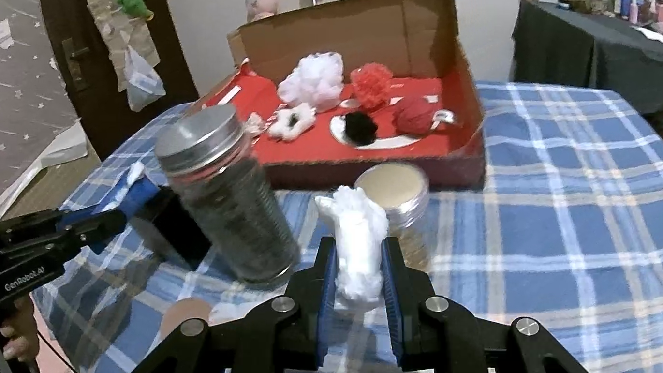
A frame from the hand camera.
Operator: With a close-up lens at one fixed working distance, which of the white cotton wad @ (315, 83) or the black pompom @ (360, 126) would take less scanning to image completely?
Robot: the black pompom
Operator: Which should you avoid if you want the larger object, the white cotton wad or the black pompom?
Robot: the black pompom
